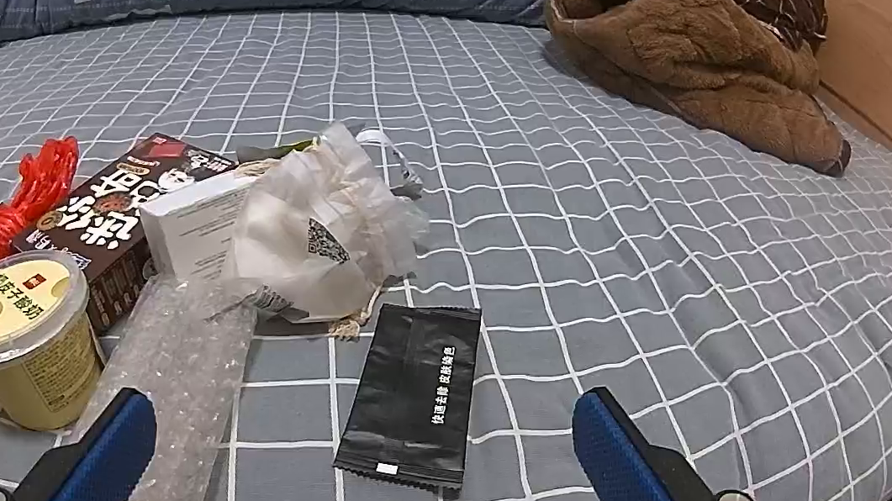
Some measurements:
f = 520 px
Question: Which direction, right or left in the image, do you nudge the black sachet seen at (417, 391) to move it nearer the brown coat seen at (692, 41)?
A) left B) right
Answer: B

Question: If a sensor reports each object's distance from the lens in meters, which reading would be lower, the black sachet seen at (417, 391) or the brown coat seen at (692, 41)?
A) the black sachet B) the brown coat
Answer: A

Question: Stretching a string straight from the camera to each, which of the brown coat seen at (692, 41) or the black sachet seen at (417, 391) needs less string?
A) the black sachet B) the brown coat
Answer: A

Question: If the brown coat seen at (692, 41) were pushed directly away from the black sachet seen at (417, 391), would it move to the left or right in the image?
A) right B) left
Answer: A

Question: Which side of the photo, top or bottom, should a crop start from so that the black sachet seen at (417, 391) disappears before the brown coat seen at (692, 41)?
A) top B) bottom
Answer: B

